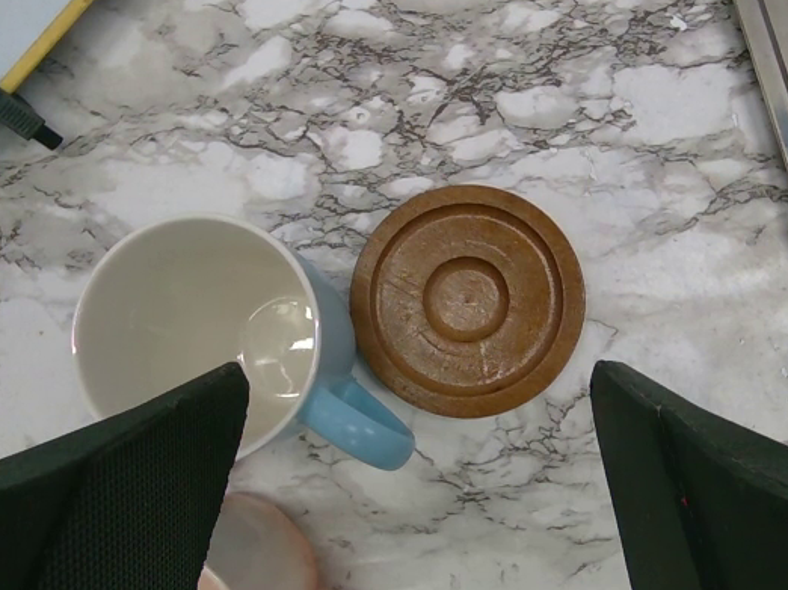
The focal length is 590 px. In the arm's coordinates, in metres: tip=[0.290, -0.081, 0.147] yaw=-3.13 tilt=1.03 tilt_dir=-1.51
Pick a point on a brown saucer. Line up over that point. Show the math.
Brown saucer: at (467, 282)
Where the gripper would land: (452, 384)
Offset right in the image ≈ 0.008 m
Offset up in the image ≈ 0.047 m
Image right, in the arm's axes = (cos(yaw), sin(yaw)) = (cos(-3.13), sin(-3.13)) = (-1.000, -0.012)
Image up, in the arm's axes = (-sin(yaw), cos(yaw)) = (0.012, -1.000)
Move = offset right * image right + offset up * image up = 0.008 * (-1.000, -0.012) + 0.047 * (0.012, -1.000) = (-0.007, -0.047) m
Target = tip + move = (0.290, -0.081) + (-0.007, -0.047) = (0.283, -0.128) m
Distance to move = sqrt((-0.007)^2 + (-0.047)^2) = 0.048 m
Lined up before the move (within 0.02 m)? 0.048 >= 0.02, so no
